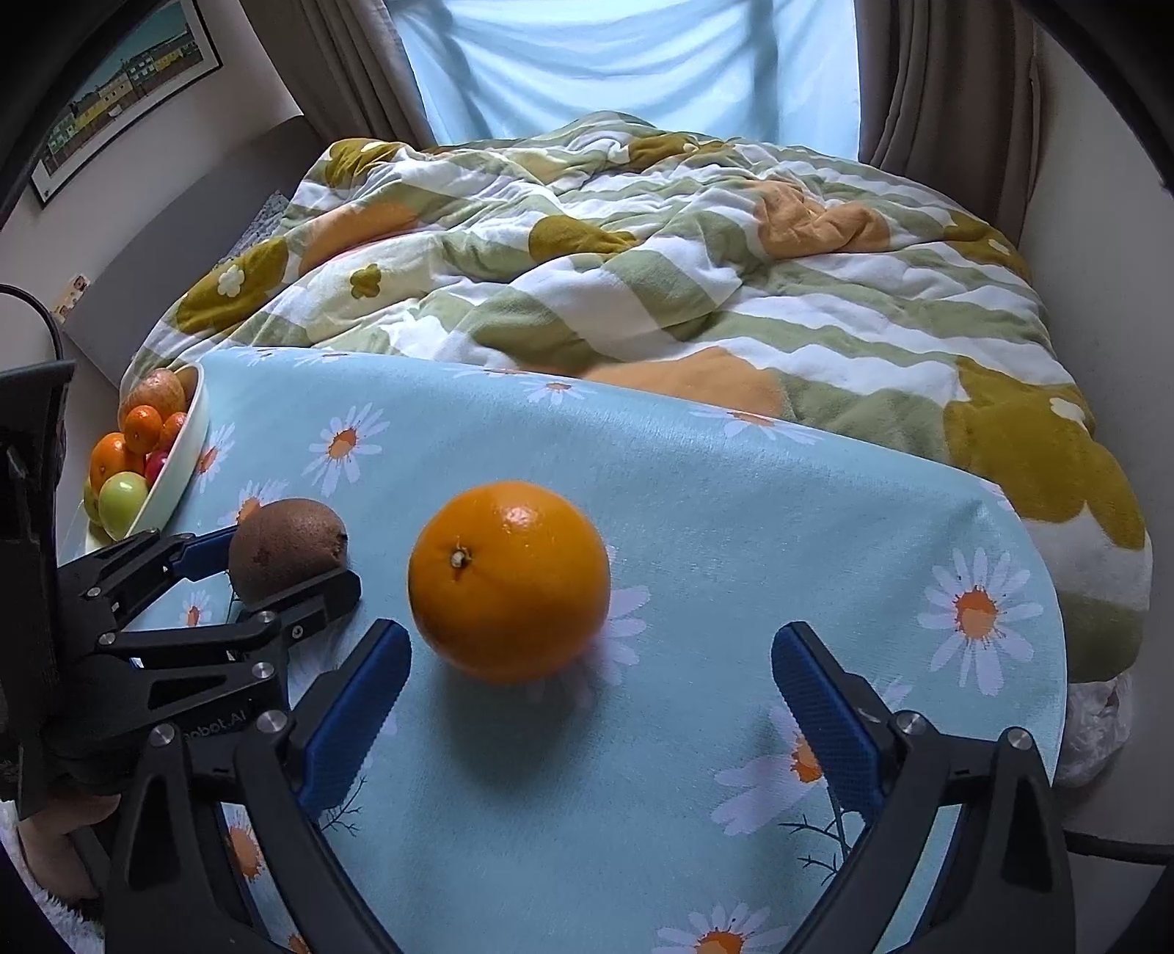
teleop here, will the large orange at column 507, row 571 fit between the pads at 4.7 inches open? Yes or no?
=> Yes.
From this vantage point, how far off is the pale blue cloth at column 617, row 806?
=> Measured from the camera, the pale blue cloth at column 617, row 806 is 4.5 inches away.
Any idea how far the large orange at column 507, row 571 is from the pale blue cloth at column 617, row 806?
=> The Euclidean distance from the large orange at column 507, row 571 to the pale blue cloth at column 617, row 806 measures 3.2 inches.
